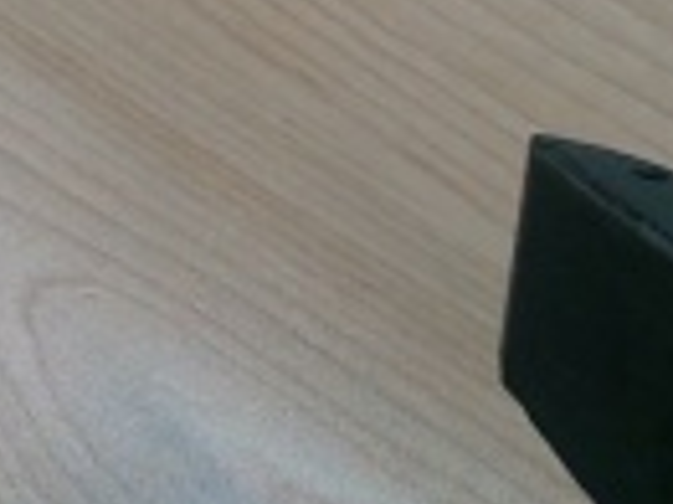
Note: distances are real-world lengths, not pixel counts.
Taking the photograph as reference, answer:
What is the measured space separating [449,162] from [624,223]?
3.36 inches

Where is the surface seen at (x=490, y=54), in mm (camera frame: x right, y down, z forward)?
(24, -33, 193)

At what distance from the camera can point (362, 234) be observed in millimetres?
168

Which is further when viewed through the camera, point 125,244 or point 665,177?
point 125,244

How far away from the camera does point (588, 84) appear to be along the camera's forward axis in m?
0.193

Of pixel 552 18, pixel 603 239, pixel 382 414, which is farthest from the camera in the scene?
pixel 552 18

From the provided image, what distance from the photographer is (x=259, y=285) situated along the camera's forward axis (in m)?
0.159

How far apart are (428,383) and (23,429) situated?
54mm

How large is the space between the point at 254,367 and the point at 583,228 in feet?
0.211

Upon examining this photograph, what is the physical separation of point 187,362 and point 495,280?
46 mm

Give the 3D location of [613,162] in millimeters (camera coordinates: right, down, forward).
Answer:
(23, -8, 102)

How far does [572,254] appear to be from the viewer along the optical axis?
10.1 centimetres

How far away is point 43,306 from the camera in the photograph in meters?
0.150

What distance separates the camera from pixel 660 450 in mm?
91

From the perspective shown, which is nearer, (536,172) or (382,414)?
(536,172)

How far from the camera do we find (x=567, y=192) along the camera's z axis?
10.0 cm

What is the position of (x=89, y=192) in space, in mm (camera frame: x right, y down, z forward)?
(-36, -9, 161)

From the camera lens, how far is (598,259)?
9.7cm

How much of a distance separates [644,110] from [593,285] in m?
0.101

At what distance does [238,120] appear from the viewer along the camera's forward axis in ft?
0.573

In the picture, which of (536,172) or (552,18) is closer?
(536,172)

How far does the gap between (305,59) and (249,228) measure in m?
0.035

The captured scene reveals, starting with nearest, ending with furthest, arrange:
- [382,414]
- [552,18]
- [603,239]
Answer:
[603,239]
[382,414]
[552,18]
